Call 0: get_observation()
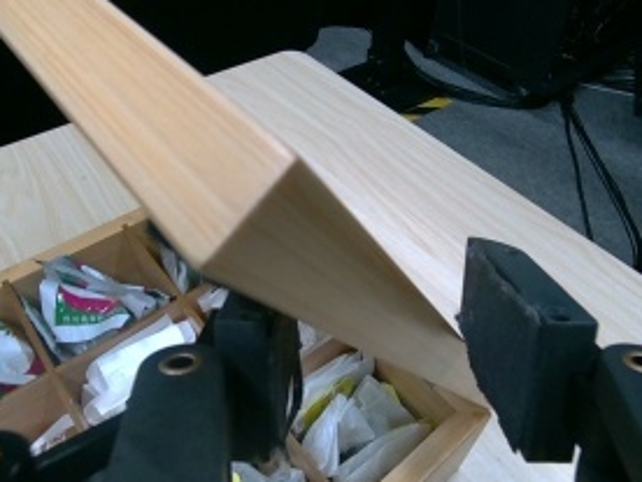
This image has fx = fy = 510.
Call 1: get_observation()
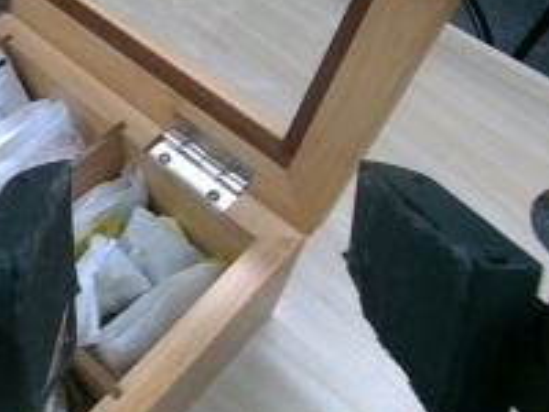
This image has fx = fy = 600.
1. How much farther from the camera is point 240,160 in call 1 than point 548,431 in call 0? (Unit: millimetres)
139 millimeters
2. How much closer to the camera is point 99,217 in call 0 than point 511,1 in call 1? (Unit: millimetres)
982 millimeters
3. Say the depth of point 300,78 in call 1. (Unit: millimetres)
202 millimeters
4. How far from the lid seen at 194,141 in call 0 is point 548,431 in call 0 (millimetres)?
65 millimeters
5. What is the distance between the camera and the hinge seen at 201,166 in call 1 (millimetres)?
218 millimeters
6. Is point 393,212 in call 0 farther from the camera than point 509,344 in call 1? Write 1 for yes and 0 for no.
1
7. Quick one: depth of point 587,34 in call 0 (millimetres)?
1629 millimeters
